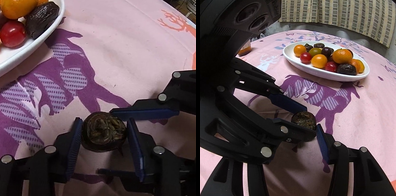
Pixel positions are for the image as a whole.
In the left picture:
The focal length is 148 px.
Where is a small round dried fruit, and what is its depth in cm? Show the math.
Location: (103, 132)
Edge pixels: (103, 152), (105, 112)
Size in the image = sqrt((105 - 103)^2 + (152 - 112)^2) = 40 px
Actual size: about 3.2 cm
Depth = focal length * actual size / size in the image = 148 * 3.2 / 40 = 11.8 cm
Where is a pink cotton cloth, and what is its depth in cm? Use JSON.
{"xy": [118, 28], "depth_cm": 21.3}
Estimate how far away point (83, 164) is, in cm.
10.7
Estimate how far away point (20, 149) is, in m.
0.10
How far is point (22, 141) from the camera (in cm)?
10.2
